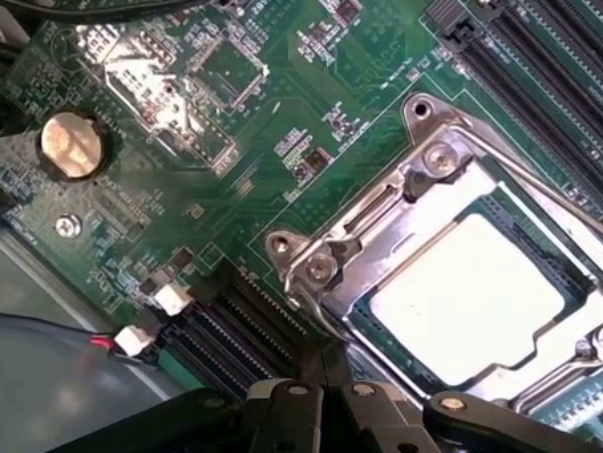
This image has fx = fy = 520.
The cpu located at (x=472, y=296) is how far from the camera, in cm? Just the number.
15.1
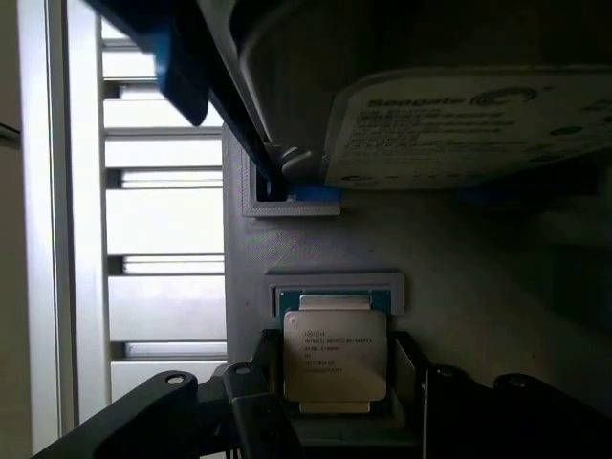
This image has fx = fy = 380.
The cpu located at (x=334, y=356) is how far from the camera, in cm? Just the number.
14.1
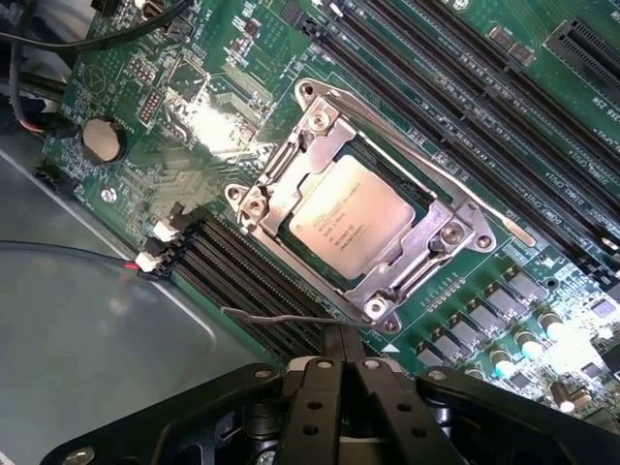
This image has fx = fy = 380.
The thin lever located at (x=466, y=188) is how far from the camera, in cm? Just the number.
15.1
